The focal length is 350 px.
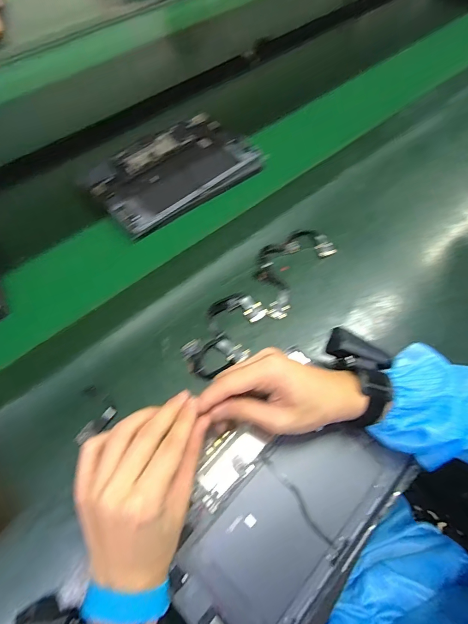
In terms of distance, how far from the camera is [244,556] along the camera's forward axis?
1.060 feet

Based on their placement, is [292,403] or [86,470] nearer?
[86,470]

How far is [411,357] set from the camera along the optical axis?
1.211 ft

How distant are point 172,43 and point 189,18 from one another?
3.67 inches

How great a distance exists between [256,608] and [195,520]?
87 millimetres

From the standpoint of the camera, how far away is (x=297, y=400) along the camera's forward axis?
30.9 cm

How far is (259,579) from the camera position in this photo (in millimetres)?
317

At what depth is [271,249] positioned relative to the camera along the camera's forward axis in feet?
1.63

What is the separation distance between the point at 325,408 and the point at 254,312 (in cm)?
17.7

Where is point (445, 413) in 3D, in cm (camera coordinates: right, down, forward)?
(19.1, 9.2, 31.8)

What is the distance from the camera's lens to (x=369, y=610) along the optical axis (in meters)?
0.39

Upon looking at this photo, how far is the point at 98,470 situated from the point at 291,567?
19.8 centimetres

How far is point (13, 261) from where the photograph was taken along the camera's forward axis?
552 mm

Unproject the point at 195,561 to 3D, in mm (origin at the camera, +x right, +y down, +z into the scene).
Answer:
(-34, 224, 316)

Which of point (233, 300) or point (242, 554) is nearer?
point (242, 554)

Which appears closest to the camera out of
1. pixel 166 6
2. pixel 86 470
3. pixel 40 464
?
pixel 86 470

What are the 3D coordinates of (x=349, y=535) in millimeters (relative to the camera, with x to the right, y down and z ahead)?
(107, 208, 329)

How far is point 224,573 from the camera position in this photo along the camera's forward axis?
1.036 ft

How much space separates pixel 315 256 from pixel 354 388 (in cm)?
22.5

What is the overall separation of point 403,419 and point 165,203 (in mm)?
428

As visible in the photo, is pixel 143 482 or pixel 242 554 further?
pixel 242 554

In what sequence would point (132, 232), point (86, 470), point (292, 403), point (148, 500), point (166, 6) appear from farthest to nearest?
point (166, 6) > point (132, 232) > point (292, 403) > point (86, 470) > point (148, 500)

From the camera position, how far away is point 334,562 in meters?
0.32
